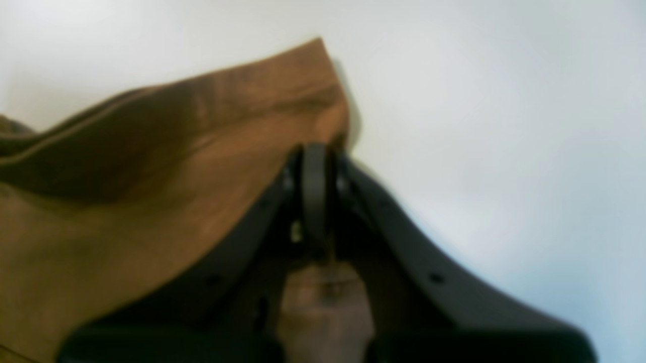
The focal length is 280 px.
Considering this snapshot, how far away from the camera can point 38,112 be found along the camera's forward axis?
0.145 meters

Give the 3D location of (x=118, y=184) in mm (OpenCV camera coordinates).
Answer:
(-98, 1, 131)

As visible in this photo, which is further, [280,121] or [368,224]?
[280,121]

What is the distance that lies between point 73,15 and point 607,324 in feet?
1.066

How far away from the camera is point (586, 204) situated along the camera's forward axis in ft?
0.454

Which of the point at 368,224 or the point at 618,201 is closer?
the point at 368,224

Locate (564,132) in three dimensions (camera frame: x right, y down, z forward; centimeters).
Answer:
(11.8, -2.4, 13.4)

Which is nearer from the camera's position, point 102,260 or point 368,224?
point 368,224

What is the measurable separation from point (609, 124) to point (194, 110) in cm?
20.0

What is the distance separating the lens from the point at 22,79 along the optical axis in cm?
14.3

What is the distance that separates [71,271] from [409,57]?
19.0 cm

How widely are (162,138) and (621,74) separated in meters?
0.221

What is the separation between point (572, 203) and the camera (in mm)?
138

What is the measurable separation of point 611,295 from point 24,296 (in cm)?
29.2

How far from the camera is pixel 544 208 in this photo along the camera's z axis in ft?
0.456

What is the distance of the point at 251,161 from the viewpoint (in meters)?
0.131

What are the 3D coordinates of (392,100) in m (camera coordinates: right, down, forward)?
(0.034, -0.040, 0.135)

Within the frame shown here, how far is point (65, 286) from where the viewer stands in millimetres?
128

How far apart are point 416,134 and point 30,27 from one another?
0.684 feet

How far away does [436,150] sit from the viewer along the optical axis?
0.136 metres

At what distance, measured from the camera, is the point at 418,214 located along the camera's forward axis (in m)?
0.139
